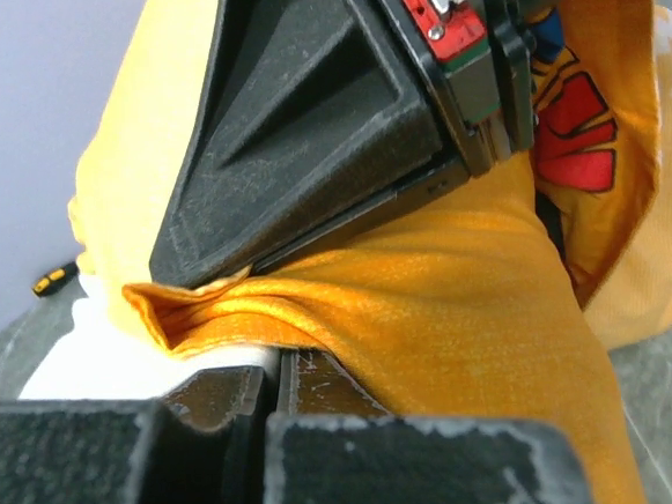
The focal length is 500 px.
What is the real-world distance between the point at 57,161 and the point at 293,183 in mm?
580

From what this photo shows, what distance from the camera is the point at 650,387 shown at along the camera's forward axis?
1.129 ft

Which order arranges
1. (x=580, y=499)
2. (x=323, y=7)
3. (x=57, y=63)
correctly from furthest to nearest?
(x=57, y=63) > (x=323, y=7) > (x=580, y=499)

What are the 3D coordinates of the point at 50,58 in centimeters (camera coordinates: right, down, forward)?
(-30.7, -20.8, 51.4)

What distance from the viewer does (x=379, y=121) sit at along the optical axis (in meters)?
0.097

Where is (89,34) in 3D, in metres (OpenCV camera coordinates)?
(-0.265, -0.234, 0.518)

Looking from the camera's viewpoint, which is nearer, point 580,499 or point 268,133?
point 580,499

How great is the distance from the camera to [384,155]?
0.104m

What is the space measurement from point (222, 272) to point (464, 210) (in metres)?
0.074

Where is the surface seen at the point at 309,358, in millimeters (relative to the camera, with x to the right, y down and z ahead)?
(-5, 21, 100)

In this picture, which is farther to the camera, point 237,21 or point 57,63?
point 57,63

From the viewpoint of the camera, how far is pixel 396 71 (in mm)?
93

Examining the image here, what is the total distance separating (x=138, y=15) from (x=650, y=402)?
1.918 feet

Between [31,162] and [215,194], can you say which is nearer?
[215,194]

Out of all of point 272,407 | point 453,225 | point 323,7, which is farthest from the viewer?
point 453,225

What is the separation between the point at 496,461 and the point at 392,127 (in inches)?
2.93

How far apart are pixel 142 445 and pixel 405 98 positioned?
0.078 m

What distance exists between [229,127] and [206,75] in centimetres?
1.5

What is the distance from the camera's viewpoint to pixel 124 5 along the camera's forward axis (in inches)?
20.39

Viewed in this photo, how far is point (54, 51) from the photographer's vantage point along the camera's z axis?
51.2 cm

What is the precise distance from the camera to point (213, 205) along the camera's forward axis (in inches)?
4.66

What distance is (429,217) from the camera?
0.144 metres

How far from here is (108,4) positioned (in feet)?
1.676
